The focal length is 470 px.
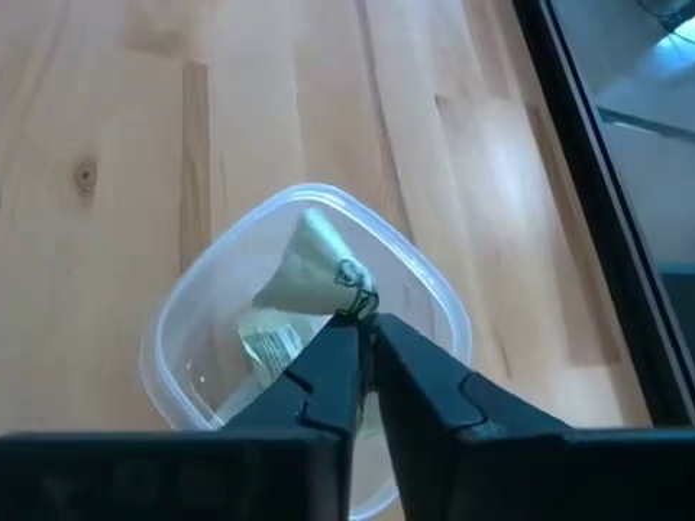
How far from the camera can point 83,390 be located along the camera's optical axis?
0.149m

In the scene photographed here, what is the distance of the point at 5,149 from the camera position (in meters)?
0.165

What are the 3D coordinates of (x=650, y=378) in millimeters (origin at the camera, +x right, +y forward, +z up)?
(165, 260, -64)

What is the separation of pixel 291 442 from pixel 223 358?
13.8cm

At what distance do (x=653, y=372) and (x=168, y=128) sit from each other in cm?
27.7

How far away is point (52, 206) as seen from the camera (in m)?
0.165

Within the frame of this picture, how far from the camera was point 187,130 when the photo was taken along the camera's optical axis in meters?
0.201

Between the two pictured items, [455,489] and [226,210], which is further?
[226,210]

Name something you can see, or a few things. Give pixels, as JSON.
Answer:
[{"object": "clear container", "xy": [432, 290]}]

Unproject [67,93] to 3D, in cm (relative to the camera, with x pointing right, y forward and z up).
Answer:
(-11.3, 18.4, 6.7)

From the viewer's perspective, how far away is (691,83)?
96.61 inches

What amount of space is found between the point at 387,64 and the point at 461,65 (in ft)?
0.197

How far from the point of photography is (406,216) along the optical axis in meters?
0.236

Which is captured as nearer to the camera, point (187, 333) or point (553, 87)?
point (187, 333)

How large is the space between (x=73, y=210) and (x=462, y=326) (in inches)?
5.68

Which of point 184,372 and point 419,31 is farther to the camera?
point 419,31

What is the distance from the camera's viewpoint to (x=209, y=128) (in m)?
0.206

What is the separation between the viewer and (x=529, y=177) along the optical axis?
0.292 metres
